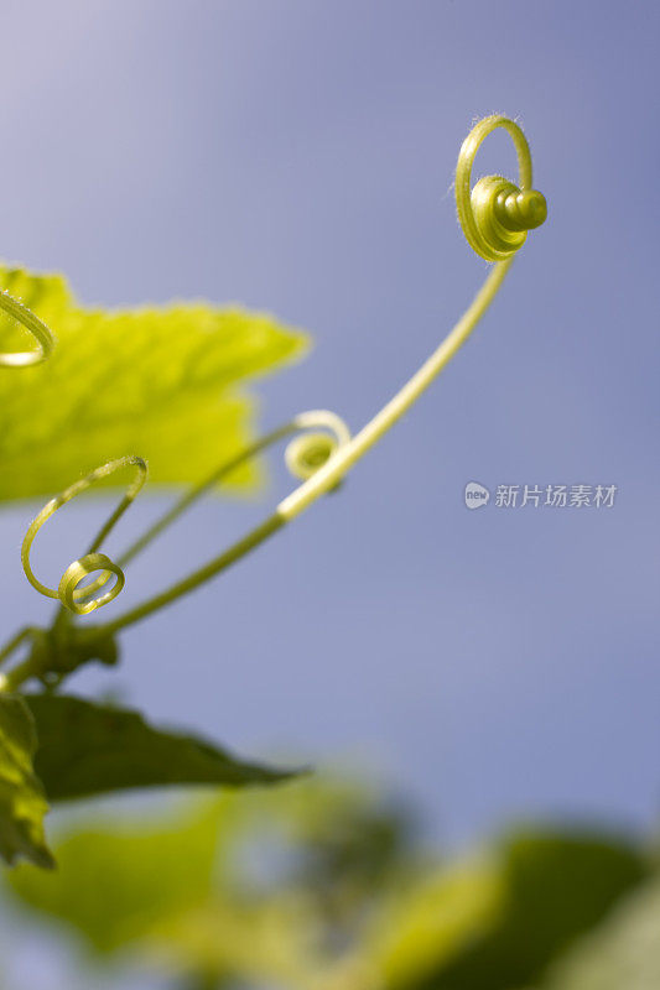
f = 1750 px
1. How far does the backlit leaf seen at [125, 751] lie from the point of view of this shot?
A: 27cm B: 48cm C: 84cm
A
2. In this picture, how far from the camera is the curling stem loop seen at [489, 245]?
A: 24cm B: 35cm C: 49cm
A
